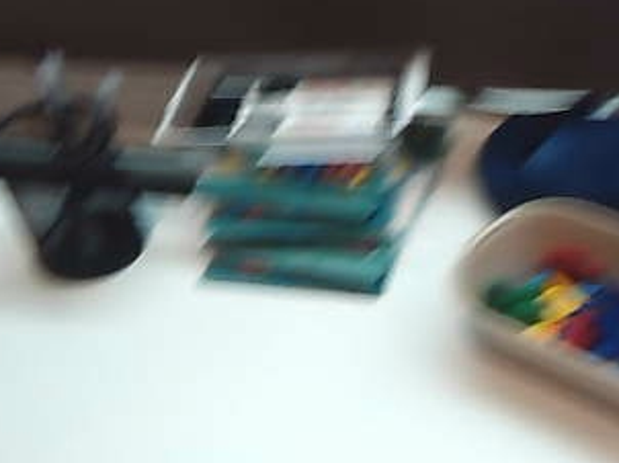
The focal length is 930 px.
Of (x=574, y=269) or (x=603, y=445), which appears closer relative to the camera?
(x=603, y=445)

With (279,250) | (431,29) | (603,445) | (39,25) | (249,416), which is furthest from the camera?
(39,25)

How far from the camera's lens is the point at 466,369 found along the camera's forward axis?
1.780ft

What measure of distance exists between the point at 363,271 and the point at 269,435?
0.434 ft

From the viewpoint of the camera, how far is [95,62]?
0.818m

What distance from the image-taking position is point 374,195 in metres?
0.617

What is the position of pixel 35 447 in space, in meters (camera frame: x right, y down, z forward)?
(-0.161, 0.127, 0.546)

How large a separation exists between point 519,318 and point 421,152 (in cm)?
18.6

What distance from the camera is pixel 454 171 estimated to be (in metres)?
0.692

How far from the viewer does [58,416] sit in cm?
56.3

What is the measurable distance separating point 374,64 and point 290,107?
0.068 meters

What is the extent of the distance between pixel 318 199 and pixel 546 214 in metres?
0.148

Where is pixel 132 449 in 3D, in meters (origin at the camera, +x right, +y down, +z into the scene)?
(-0.102, 0.126, 0.534)

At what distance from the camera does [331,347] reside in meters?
0.574

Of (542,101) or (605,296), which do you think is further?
(542,101)

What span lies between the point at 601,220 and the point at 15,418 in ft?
1.226

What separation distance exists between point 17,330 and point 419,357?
0.271 m

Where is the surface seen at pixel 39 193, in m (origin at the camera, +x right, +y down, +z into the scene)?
(-0.179, -0.025, 0.629)

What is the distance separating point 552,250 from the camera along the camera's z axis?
1.897ft

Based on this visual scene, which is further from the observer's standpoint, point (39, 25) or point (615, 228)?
point (39, 25)

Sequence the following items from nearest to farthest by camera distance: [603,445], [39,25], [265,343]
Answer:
[603,445]
[265,343]
[39,25]

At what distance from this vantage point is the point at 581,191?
581mm

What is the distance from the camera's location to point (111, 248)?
65.4 centimetres
